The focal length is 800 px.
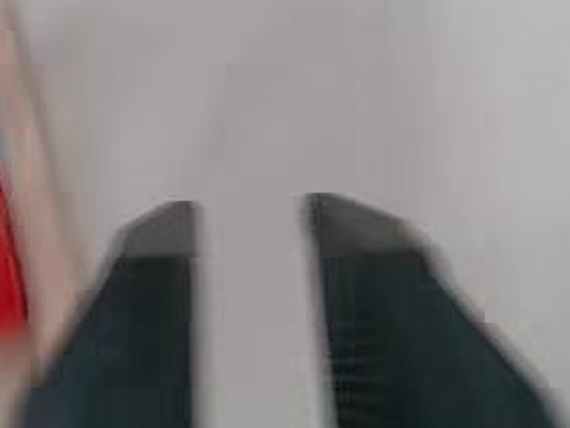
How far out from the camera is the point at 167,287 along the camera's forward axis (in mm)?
78

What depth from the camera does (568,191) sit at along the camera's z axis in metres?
0.170

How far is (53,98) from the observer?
16.8cm

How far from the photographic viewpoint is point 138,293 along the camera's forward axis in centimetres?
7.7

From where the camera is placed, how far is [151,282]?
7.8 centimetres

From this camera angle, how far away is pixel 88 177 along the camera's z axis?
0.517ft

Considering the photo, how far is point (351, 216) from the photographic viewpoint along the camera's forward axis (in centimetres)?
8.8

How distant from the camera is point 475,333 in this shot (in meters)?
0.073

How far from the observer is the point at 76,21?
0.178 m
